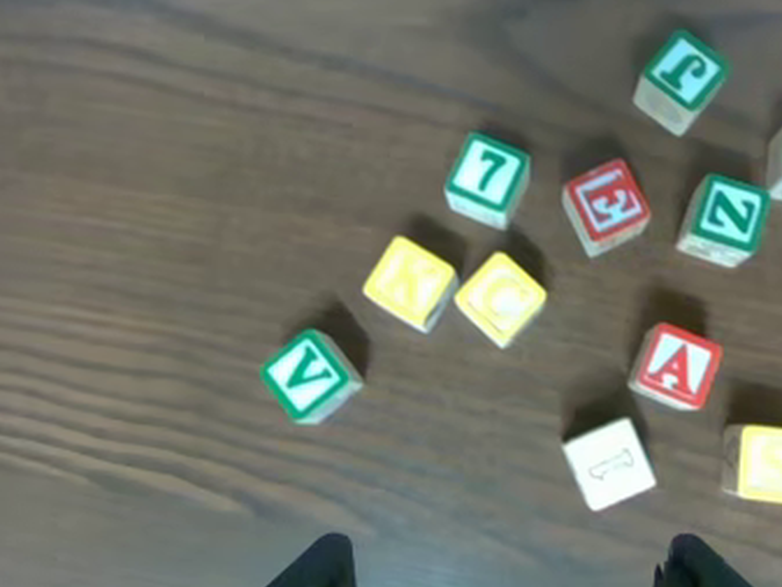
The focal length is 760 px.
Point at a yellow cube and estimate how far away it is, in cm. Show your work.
Pixel: (500, 300)
Endpoints: (476, 273), (527, 324)
Apparent span = √((527 − 476)² + (324 − 273)²) = 72 px
Physical span ≈ 3.1 cm
Depth = focal length × physical span / apparent span = 760 × 3.1 / 72 = 32.7 cm
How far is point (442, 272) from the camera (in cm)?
32.9
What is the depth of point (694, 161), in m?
0.366
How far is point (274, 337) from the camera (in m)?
0.358
